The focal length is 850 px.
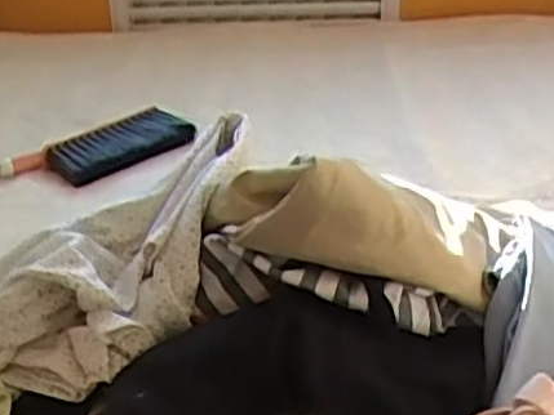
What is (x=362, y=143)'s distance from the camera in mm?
1146

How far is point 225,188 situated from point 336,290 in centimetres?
12.0

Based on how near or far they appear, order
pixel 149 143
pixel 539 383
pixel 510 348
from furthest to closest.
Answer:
1. pixel 149 143
2. pixel 510 348
3. pixel 539 383

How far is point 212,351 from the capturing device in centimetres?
59.9

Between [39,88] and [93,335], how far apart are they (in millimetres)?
608

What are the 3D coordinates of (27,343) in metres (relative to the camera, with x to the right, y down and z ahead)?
(-0.199, 0.109, 0.675)

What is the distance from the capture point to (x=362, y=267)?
633 mm

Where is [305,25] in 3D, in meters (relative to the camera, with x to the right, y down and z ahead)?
(0.042, -0.274, 1.275)

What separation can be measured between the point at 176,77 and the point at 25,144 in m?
0.233

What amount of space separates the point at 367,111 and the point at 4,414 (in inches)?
25.92

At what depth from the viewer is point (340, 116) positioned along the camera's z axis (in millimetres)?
1134

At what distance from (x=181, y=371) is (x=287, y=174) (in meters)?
0.161

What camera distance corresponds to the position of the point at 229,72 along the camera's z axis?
1180 millimetres

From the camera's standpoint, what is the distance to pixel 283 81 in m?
1.142

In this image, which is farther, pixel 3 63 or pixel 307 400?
pixel 3 63

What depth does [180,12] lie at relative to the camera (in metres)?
1.331

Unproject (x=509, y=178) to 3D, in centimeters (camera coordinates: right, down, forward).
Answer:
(28.2, -3.5, 103.9)

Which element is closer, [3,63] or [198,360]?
[198,360]

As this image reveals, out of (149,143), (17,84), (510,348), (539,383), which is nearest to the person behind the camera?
(539,383)

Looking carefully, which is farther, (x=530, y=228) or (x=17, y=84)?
(x=17, y=84)

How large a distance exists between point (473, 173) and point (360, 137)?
17.5 cm

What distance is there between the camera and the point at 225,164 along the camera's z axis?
2.341 ft

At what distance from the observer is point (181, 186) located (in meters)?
0.715
